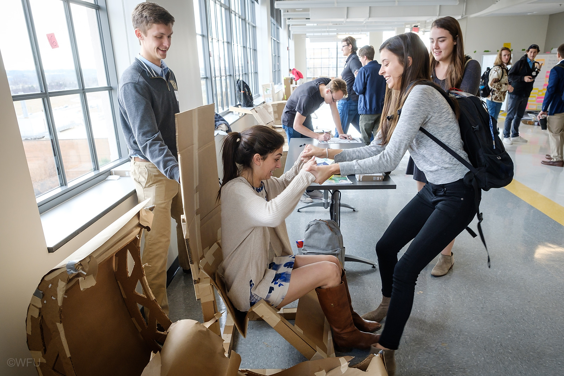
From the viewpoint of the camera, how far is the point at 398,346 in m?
1.57

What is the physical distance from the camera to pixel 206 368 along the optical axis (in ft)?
3.42

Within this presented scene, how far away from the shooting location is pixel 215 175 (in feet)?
5.41

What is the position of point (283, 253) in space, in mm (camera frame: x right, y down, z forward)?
(6, 319, 1793)

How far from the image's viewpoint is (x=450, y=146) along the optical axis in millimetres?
1492

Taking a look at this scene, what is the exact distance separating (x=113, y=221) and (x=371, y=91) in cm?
322

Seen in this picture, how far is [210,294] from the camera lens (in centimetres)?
139

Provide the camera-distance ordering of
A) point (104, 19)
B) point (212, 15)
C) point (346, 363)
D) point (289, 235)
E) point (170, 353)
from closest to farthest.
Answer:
point (170, 353), point (346, 363), point (104, 19), point (289, 235), point (212, 15)

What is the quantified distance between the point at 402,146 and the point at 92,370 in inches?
52.8

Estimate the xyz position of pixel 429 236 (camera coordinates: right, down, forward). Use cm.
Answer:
(61, 20, 152)

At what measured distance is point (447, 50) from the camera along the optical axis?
7.16 ft

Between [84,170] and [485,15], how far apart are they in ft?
41.7

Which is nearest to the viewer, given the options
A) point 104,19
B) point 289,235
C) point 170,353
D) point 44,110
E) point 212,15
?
point 170,353

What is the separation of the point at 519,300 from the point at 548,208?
76.6 inches

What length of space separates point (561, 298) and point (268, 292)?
1.91 metres

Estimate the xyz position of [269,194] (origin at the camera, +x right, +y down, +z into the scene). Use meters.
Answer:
(-0.06, 0.03, 1.73)

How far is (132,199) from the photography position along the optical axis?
2.16 m

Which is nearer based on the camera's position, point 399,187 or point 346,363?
point 346,363

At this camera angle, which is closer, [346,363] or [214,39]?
[346,363]

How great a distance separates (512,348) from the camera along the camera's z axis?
72.6 inches

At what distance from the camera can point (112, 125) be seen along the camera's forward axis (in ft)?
8.25

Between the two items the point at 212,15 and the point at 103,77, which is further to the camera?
the point at 212,15

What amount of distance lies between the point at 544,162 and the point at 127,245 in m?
5.90
